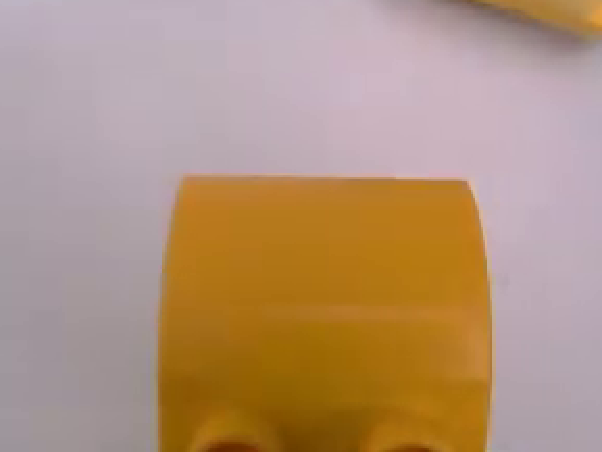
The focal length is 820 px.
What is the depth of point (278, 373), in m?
0.075
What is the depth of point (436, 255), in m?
0.080
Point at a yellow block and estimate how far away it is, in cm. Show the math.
Location: (325, 367)
Edge pixels: (160, 438), (483, 441)
Size in the image = √((483 - 160)² + (441 - 438)²) = 323 px
True size ≈ 3.0 cm
Distance = focal length × true size / size in the image = 820 × 3.0 / 323 = 7.6 cm
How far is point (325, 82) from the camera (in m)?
0.164
